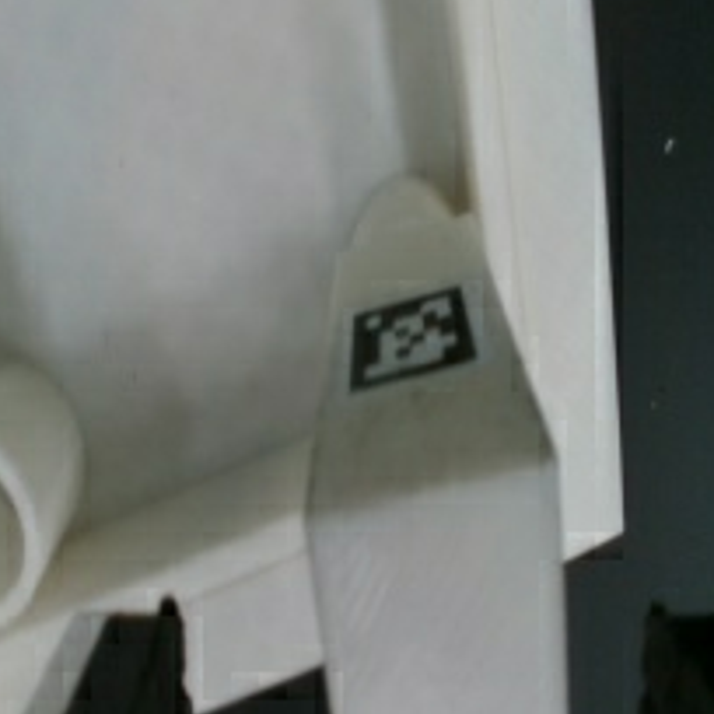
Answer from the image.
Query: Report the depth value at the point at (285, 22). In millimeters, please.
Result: 138 mm.
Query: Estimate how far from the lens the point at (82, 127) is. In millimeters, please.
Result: 143 mm.
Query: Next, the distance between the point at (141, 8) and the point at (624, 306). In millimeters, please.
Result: 136 mm.
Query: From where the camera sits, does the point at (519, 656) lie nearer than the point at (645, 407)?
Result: Yes.
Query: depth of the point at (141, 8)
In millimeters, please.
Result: 137 mm.
